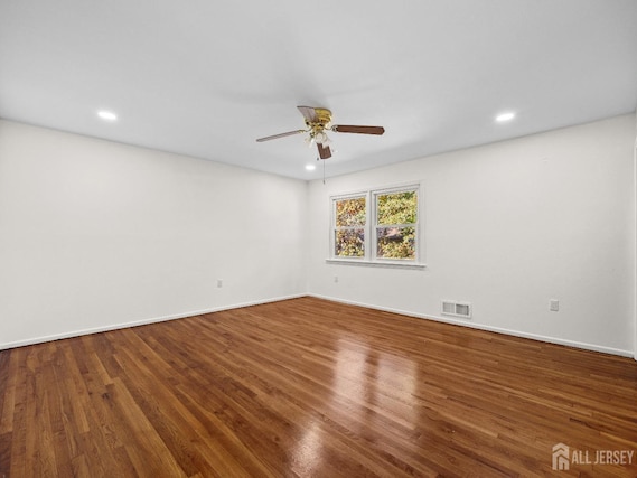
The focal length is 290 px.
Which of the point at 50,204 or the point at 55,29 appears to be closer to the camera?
the point at 55,29

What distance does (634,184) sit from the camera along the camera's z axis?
304cm

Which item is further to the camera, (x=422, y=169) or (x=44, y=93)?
(x=422, y=169)

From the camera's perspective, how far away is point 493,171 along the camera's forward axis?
3.95 metres

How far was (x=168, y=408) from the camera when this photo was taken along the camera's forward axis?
80.3 inches

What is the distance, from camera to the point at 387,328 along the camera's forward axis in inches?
157

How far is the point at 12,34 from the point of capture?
6.16 feet

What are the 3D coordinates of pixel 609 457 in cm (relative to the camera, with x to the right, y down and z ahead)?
(160, 120, 165)

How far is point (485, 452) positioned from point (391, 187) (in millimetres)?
3969

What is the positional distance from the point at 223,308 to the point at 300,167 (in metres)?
2.80

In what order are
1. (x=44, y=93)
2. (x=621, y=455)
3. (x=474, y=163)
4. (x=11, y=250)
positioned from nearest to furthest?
(x=621, y=455), (x=44, y=93), (x=11, y=250), (x=474, y=163)

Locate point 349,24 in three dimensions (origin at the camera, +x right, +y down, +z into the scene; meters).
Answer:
(0.19, -1.33, 1.82)

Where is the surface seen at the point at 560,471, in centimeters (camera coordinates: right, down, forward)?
(124, 119, 153)

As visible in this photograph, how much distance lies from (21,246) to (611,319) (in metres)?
6.44

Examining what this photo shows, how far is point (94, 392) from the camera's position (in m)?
2.22

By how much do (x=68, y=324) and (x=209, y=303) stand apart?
1.79 metres

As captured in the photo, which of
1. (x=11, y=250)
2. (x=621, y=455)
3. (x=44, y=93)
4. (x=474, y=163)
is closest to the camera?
(x=621, y=455)

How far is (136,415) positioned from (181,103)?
2665mm

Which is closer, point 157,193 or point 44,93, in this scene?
point 44,93

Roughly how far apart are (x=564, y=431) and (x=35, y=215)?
518 cm

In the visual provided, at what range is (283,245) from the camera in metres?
5.97

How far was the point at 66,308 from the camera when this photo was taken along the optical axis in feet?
11.4

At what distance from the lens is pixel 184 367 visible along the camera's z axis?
8.84 ft
